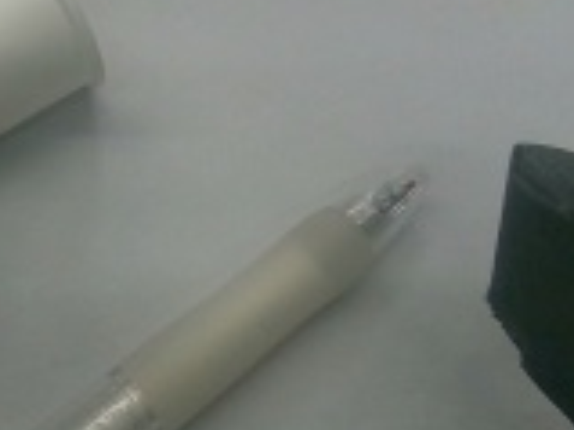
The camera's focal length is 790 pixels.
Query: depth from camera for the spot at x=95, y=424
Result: Around 98 mm.
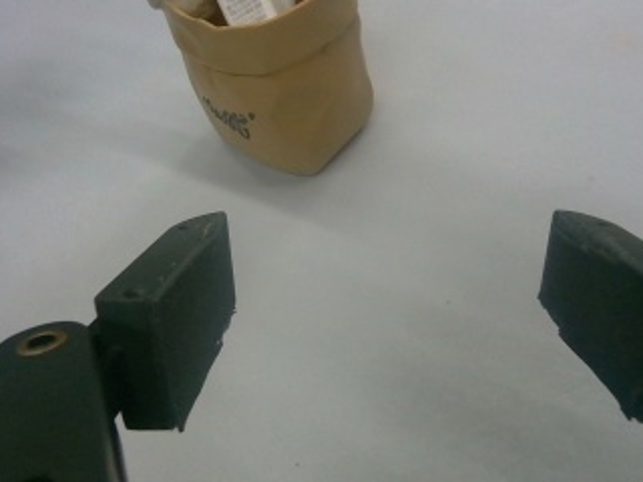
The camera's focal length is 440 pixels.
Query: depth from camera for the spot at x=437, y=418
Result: Around 139 mm.
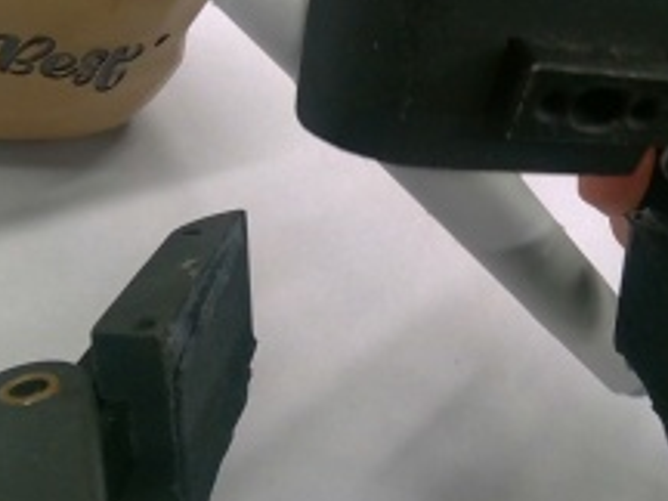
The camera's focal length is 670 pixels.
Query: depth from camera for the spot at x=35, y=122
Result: Around 146 mm.
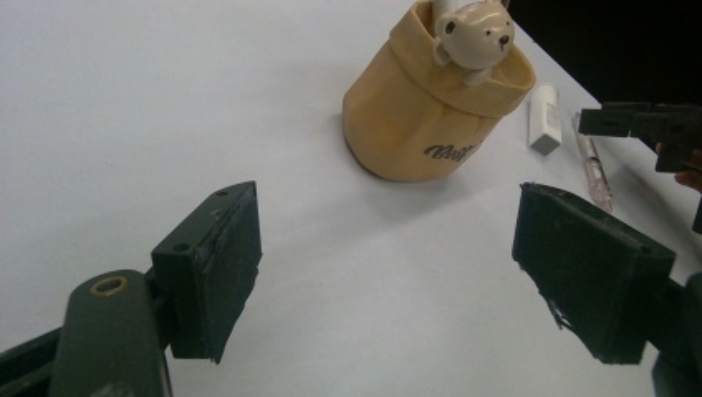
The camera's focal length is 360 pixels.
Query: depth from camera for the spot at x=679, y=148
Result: Around 281 mm.
